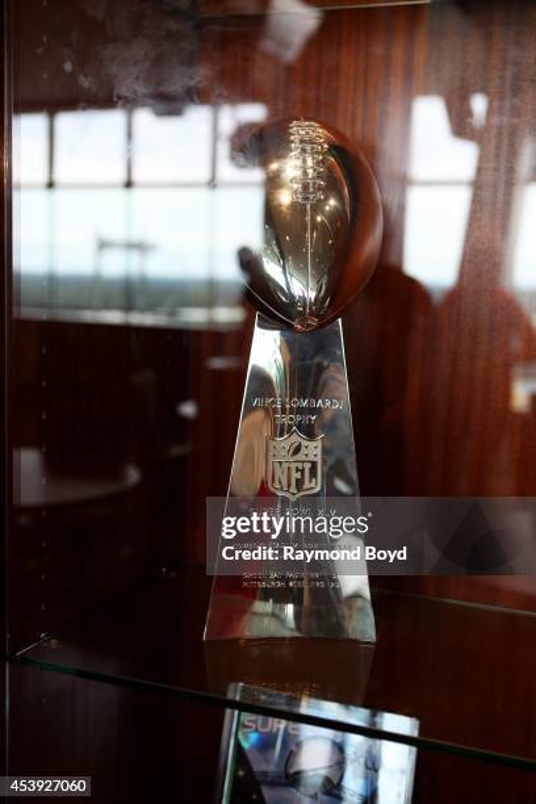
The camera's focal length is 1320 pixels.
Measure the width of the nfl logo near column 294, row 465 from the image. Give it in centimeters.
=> 6
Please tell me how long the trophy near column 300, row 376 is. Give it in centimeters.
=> 55
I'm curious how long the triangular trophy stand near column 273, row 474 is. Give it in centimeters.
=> 32
